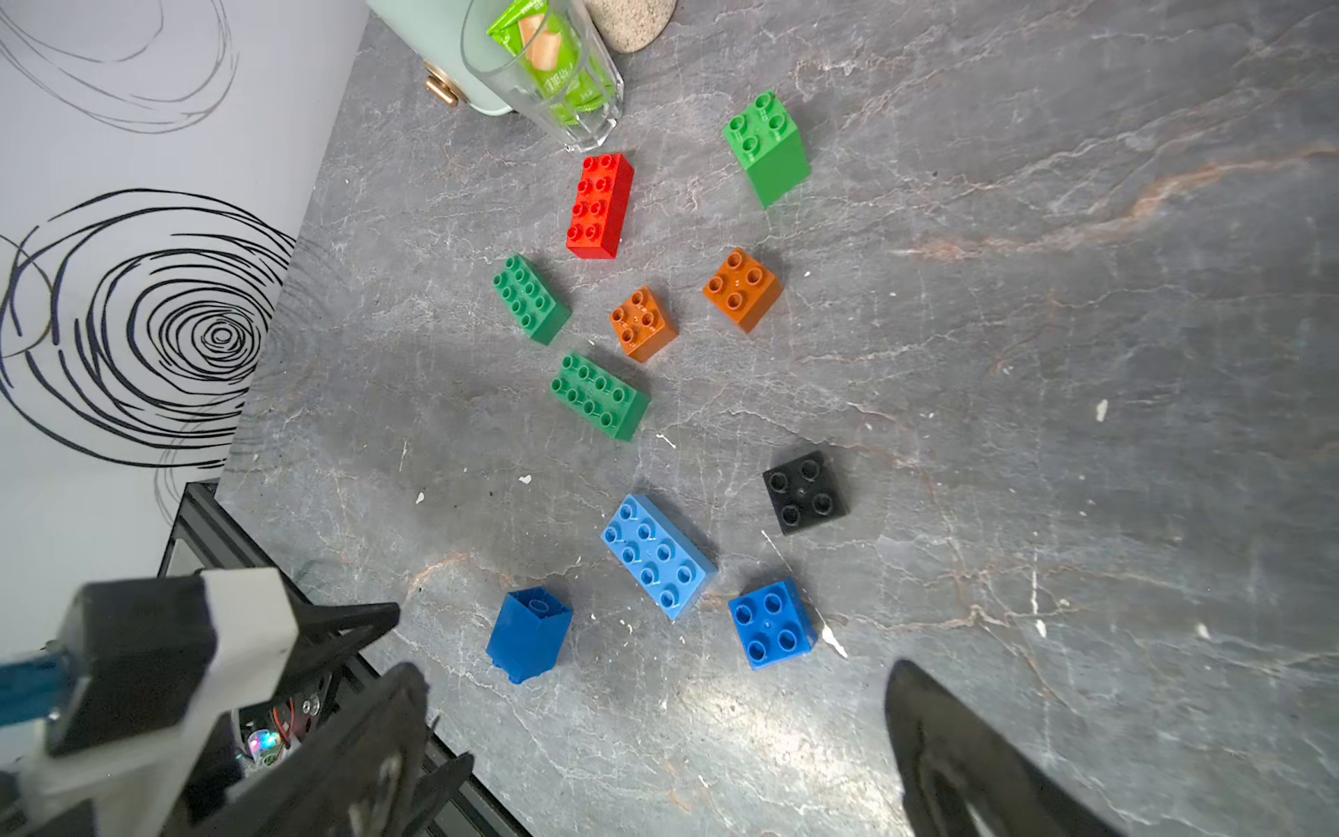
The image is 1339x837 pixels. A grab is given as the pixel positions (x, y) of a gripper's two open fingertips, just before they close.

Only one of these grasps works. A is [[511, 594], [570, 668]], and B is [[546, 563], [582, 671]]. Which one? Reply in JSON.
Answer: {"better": "A", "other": "slips"}

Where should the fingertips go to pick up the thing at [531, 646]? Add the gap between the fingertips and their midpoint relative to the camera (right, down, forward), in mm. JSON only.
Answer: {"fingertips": [[523, 578], [554, 686]], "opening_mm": 66, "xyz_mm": [-77, 131, 307]}

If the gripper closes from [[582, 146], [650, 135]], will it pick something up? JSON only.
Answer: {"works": false, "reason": "misses"}

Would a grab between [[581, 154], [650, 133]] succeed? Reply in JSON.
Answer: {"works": false, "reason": "misses"}

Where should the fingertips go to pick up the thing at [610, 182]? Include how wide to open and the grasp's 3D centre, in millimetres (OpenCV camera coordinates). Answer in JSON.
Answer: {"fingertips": [[566, 255], [643, 161]], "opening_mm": 83, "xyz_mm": [-38, -140, 342]}

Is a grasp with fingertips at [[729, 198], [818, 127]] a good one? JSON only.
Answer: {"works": true}

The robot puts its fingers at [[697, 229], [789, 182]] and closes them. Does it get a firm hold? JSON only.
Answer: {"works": false, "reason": "finger_hits_object"}

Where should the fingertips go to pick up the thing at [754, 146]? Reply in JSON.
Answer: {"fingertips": [[732, 192], [812, 128]]}

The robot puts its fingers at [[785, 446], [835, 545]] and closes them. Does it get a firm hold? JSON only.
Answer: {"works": true}

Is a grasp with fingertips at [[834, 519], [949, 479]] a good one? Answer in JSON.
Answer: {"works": false, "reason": "finger_hits_object"}

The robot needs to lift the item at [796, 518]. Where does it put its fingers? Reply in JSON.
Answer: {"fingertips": [[759, 511], [859, 475]]}

